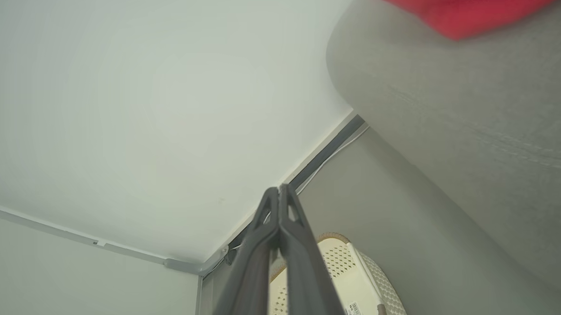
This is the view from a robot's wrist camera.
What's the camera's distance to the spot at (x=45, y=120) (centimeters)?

It's 61.0 cm away.

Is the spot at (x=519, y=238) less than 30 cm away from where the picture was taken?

yes

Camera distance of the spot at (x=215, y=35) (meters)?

About 0.595 m from the camera.

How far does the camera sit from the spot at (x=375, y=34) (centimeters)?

Somewhere near 33.5 cm.

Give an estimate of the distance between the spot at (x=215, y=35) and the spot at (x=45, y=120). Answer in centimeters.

About 52.0 cm apart.

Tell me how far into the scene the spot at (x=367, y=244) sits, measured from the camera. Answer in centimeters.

The depth is 57.3 cm.

